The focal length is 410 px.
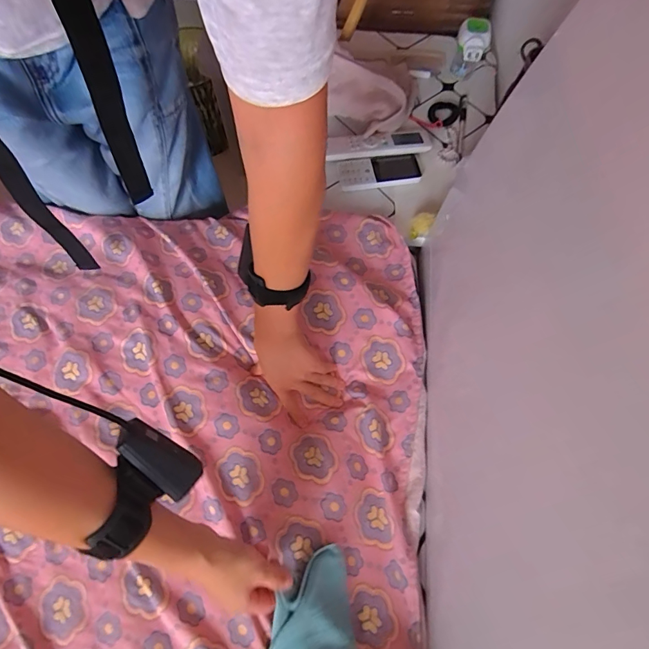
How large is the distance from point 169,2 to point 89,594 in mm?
670

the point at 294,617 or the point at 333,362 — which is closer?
the point at 294,617

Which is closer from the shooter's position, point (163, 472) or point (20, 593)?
point (163, 472)

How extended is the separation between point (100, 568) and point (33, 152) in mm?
505

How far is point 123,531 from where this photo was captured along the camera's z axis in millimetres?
271

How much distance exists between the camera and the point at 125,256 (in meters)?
0.608

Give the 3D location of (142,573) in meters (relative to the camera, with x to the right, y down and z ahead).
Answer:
(-0.204, 0.280, 0.435)

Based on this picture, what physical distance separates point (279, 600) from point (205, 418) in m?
0.217

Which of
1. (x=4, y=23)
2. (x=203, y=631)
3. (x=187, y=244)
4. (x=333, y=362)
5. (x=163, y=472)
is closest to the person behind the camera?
(x=163, y=472)

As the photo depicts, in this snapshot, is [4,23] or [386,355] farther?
[386,355]

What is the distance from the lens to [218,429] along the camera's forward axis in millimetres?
501

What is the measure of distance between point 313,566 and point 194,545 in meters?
0.149

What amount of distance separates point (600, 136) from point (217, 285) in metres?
0.470

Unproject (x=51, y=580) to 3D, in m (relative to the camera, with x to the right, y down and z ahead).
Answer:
(-0.310, 0.292, 0.434)

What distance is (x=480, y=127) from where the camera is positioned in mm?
749

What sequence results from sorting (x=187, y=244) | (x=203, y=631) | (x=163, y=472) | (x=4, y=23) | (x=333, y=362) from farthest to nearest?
(x=187, y=244) > (x=333, y=362) > (x=203, y=631) > (x=4, y=23) > (x=163, y=472)

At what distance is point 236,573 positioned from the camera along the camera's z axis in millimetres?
347

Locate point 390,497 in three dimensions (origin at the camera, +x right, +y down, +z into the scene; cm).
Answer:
(7.7, 20.5, 48.7)

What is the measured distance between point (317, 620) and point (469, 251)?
1.634 feet

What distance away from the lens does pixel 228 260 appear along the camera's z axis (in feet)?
2.049

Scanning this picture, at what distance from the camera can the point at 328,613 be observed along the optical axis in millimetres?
404

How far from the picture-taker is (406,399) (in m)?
0.537

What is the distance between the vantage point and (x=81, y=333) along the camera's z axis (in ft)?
1.796
